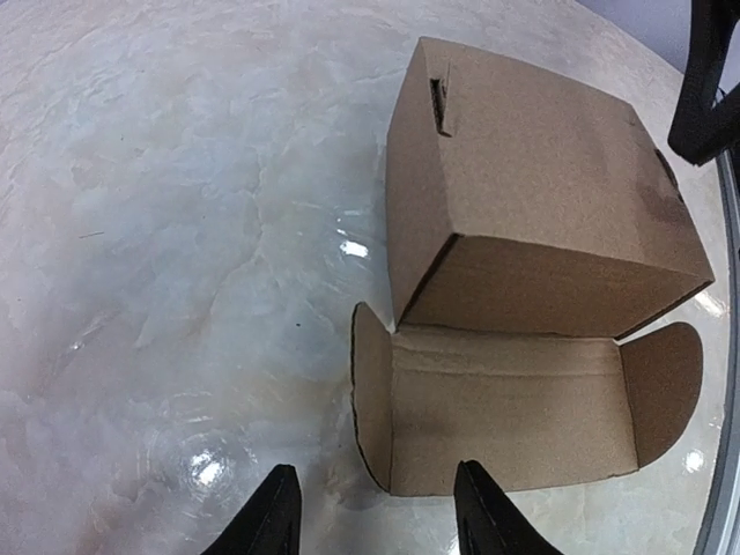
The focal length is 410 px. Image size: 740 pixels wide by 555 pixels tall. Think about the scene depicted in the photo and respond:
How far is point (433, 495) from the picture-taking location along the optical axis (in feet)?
0.41

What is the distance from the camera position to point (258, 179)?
0.570 ft

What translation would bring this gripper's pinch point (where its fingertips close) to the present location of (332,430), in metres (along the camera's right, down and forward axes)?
(-0.014, 0.001, 0.038)

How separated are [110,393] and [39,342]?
40mm

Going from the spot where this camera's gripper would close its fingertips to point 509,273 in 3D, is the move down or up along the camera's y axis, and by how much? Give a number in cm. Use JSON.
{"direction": "up", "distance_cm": 5.2}

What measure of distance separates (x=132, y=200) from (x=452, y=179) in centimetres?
13.9

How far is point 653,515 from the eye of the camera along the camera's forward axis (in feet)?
0.43

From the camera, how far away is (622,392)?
15.5cm

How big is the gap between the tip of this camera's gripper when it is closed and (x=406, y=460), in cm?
3.9

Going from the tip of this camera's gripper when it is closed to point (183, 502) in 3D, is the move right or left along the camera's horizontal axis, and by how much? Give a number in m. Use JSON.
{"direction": "left", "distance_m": 0.063}

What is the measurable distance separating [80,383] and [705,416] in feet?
0.95

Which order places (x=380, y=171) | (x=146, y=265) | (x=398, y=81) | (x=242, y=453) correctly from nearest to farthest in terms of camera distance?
(x=242, y=453), (x=146, y=265), (x=380, y=171), (x=398, y=81)

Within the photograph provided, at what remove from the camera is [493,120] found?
0.12m

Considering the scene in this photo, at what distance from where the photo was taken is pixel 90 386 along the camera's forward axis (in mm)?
121

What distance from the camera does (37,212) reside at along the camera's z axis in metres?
0.15

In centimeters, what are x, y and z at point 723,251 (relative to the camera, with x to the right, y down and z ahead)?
(25.8, -2.0, 22.1)

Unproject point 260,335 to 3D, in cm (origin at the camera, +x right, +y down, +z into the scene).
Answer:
(-4.0, 2.1, 14.3)

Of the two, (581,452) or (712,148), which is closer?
(712,148)

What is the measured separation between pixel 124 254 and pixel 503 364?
0.16 metres

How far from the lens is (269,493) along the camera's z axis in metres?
0.08

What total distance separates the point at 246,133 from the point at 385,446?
0.504ft

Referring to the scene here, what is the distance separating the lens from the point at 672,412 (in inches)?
4.95

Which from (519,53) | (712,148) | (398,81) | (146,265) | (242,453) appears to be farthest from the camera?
(519,53)

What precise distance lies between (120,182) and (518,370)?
0.19 metres

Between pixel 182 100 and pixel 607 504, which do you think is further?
pixel 182 100

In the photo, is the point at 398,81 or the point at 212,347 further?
the point at 398,81

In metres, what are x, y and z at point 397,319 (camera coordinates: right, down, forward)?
(0.009, 0.015, 0.146)
